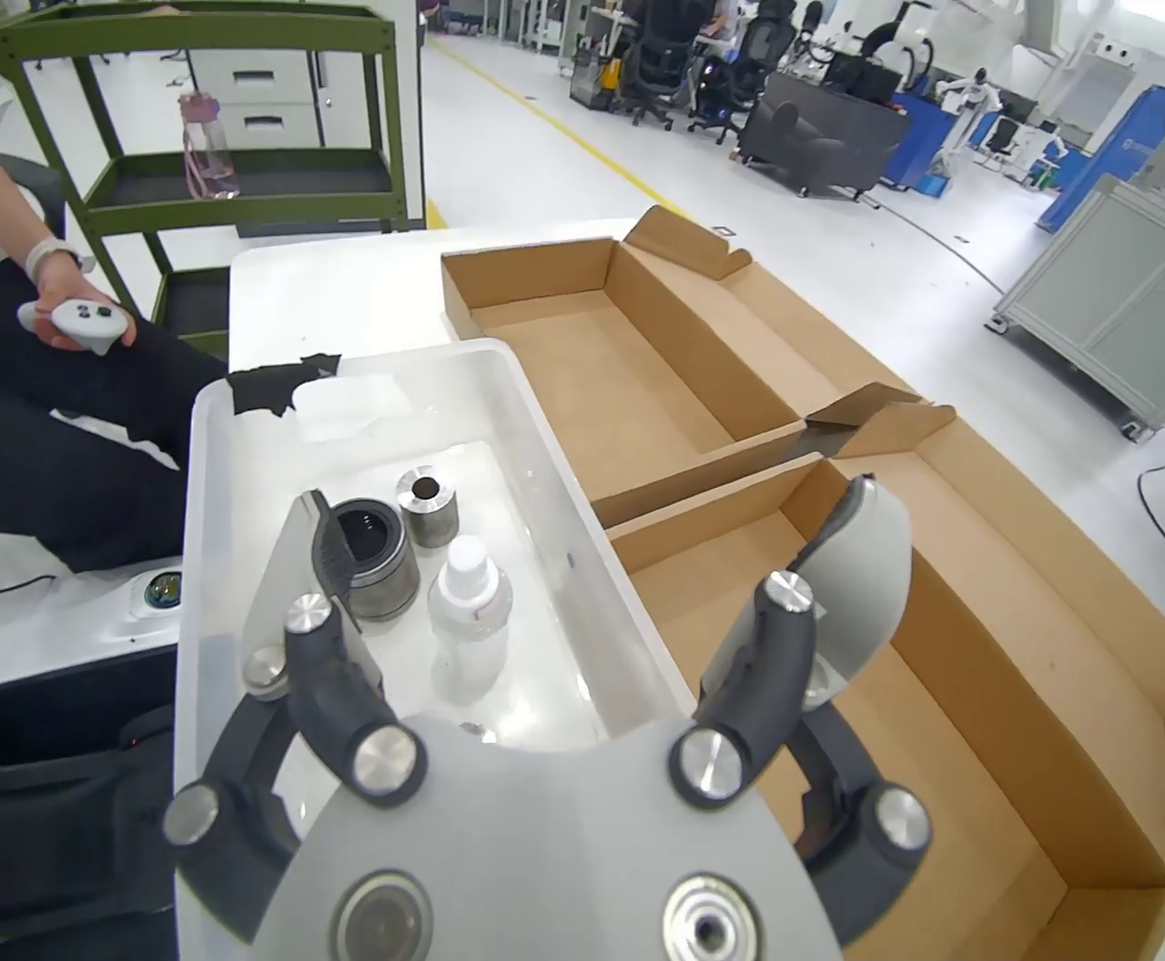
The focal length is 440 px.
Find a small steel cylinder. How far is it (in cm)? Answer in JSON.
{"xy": [426, 507], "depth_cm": 28.1}
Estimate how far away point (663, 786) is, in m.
0.056
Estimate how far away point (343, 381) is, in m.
0.288
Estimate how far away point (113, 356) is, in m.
0.498
